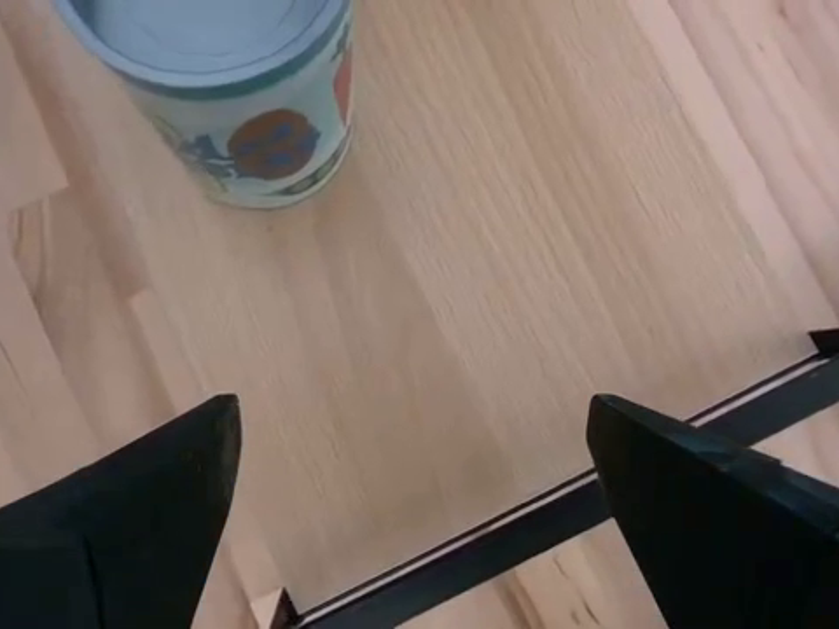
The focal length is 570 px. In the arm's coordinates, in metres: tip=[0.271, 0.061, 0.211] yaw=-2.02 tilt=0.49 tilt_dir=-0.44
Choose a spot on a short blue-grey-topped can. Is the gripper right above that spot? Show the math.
Short blue-grey-topped can: pixel (231, 67)
Spot straight below the gripper: (404, 407)
Gap right in the picture ≈ -0.039 m
Gap up in the picture ≈ 0.069 m
Picture right, in the arm's axes = (cos(yaw), sin(yaw)) = (cos(-2.02), sin(-2.02)) = (-0.434, -0.901)
Picture up, in the arm's axes = (-sin(yaw), cos(yaw)) = (0.901, -0.434)
Move = gap right × picture right + gap up × picture up = -0.039 × (-0.434, -0.901) + 0.069 × (0.901, -0.434) = (0.079, 0.005) m
Goal = tip + move = (0.271, 0.061) + (0.079, 0.005) = (0.350, 0.066) m
Distance to move = √(0.079² + 0.005²) = 0.079 m
Lined up (within 0.02 m)? 0.079 ≥ 0.02, so no
